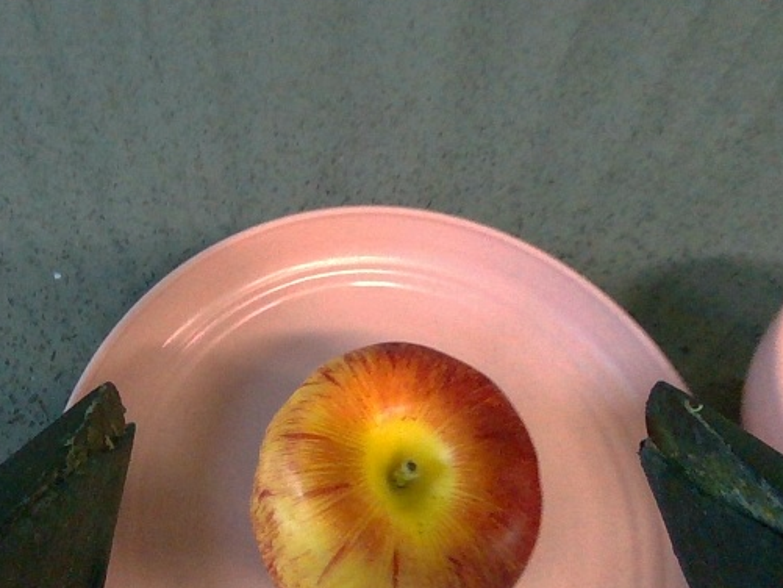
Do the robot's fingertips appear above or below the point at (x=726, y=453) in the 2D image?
Above.
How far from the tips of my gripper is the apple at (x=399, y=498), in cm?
4.3 cm.
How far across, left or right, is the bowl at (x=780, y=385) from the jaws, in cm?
Right 11.4 cm.
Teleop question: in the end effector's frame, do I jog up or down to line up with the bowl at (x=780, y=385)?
Down.
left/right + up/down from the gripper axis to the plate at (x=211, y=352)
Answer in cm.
Left 4.5 cm, down 6.4 cm.
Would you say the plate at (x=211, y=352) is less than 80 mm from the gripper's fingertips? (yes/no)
No.
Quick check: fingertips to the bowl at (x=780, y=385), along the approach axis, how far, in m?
0.048 m.
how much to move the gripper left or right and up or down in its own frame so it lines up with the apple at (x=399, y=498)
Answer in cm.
Right 0.9 cm, down 4.0 cm.
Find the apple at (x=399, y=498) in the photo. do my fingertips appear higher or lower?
Higher.
